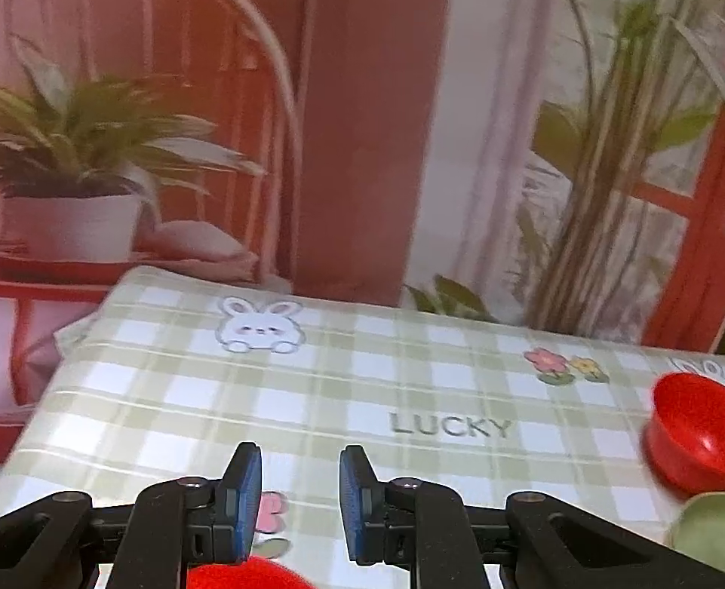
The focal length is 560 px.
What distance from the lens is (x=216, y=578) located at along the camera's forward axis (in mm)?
227

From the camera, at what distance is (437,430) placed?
39.0 centimetres

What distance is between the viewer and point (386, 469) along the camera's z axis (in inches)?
13.88

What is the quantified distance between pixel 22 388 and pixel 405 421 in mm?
436

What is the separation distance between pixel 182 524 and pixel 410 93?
0.411m

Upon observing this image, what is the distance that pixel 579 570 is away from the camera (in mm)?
67

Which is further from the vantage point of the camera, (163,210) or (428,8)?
(163,210)

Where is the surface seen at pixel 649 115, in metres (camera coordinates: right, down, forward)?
(0.254, -0.156, 0.434)

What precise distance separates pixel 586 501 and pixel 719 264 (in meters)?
0.327

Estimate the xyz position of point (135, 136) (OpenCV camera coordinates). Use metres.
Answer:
(-0.189, -0.136, 0.445)

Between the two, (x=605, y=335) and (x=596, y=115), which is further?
(x=605, y=335)

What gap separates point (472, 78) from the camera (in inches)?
16.80

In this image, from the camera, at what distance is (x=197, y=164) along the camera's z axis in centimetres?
47.2

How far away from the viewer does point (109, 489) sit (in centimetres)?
30.0

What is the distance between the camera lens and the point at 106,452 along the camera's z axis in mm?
326

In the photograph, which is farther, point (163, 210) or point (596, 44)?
point (163, 210)

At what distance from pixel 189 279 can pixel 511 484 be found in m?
0.354
